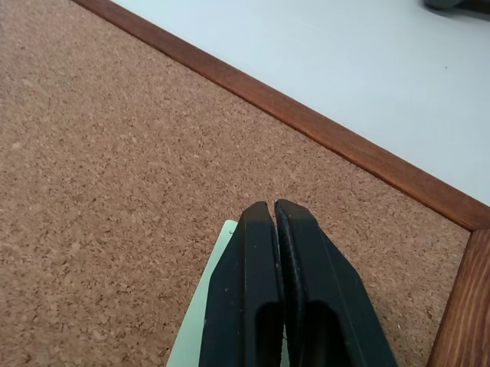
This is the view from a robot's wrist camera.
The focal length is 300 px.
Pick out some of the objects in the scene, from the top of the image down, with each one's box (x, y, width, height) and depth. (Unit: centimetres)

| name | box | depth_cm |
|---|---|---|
| wood framed cork board | [0, 0, 490, 367] | 13.0 |
| light green paper | [167, 220, 70, 147] | 9.1 |

